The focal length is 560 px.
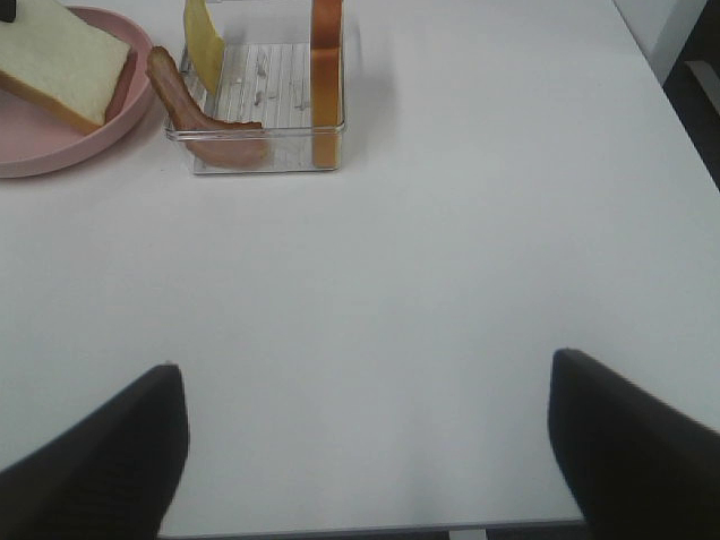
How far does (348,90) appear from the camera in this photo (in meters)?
0.51

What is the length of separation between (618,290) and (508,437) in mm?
135

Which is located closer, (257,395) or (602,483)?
(602,483)

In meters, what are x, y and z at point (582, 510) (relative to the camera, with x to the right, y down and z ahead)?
(0.042, 0.045, 0.109)

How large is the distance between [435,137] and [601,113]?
0.488ft

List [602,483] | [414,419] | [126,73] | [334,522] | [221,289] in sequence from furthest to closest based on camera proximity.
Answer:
1. [126,73]
2. [221,289]
3. [414,419]
4. [334,522]
5. [602,483]

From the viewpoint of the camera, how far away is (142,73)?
1.660ft

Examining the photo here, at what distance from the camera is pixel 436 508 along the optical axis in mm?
317

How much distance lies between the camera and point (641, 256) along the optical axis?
40.8cm

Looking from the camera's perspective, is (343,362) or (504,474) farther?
(343,362)

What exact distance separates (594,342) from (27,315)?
37.5 centimetres

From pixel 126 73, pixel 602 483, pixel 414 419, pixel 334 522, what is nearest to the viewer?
pixel 602 483

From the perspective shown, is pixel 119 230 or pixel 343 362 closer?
pixel 343 362

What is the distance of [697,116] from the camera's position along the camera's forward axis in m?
1.49

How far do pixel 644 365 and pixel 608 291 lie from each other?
55 mm

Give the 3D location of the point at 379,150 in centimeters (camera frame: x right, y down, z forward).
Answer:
(1.7, -10.0, 46.8)

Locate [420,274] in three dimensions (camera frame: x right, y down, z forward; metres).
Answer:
(0.043, 0.003, 0.400)

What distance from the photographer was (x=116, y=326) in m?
0.38

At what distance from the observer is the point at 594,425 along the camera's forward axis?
10.2cm

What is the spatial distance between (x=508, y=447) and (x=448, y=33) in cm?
40.4

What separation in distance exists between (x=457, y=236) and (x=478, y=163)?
0.08 metres

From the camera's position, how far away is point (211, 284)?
1.301 feet

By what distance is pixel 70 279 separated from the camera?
0.40 metres
